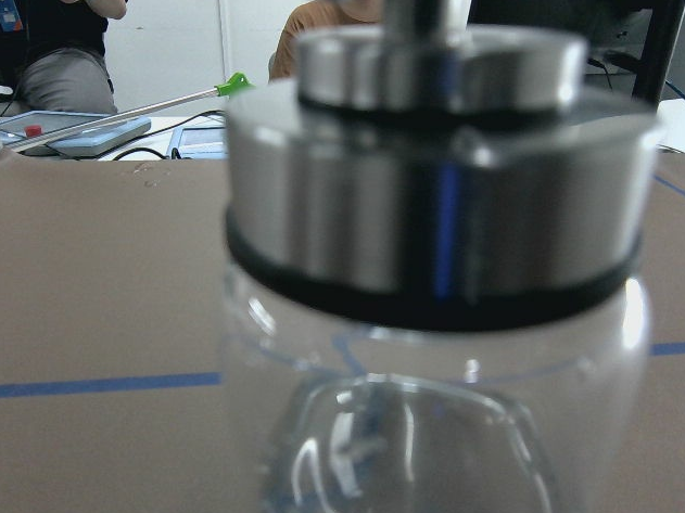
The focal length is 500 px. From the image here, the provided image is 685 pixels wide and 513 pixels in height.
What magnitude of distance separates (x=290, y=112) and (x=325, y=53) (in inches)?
2.92

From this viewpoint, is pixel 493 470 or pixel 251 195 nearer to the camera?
pixel 493 470

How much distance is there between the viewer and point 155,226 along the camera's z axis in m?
0.450

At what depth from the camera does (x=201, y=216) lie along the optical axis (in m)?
0.472

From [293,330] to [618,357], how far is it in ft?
0.645

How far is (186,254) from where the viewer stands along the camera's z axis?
0.405 metres

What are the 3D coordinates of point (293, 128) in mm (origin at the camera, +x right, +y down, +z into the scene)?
(-36, -94, 369)

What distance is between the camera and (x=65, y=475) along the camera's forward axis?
0.221m

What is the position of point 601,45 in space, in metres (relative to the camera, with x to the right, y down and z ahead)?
(0.394, -0.322, 0.760)

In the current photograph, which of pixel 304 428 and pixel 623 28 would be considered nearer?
pixel 304 428

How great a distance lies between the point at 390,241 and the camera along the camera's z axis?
338 mm

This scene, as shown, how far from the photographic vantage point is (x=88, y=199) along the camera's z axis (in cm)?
50.2

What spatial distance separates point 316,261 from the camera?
344 millimetres

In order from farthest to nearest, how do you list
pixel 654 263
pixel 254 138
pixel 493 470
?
1. pixel 654 263
2. pixel 254 138
3. pixel 493 470

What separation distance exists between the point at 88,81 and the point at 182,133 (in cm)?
53.3

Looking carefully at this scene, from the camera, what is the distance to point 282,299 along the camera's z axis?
338 millimetres

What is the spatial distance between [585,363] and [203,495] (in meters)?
0.221

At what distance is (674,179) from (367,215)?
1.518 feet

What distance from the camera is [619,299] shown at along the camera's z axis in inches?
14.23

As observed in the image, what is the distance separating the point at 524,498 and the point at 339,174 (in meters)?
0.215

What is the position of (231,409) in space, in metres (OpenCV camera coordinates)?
(-0.057, 0.079, 0.259)

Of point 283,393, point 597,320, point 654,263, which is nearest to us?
point 283,393
